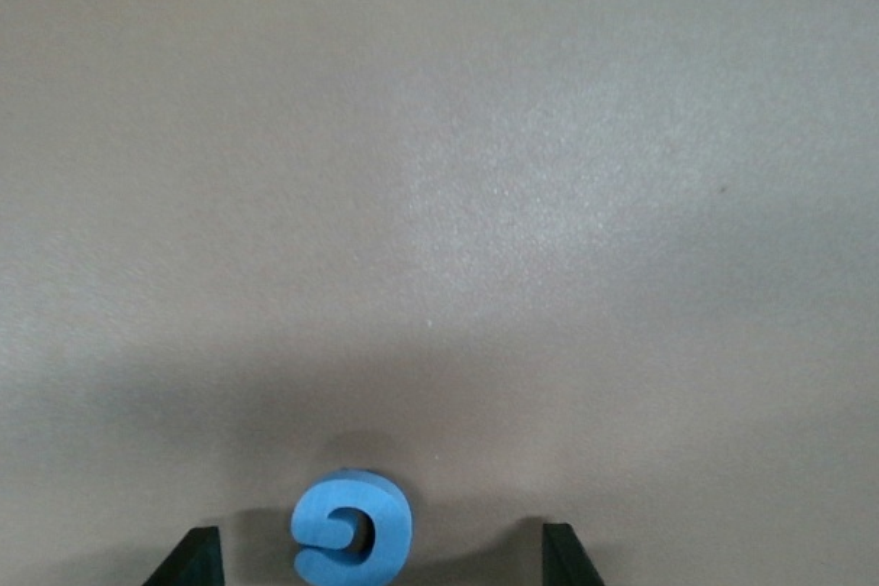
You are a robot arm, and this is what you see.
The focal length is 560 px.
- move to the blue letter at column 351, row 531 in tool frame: Left by 0.3 in, up by 0.4 in, back by 0.6 in.
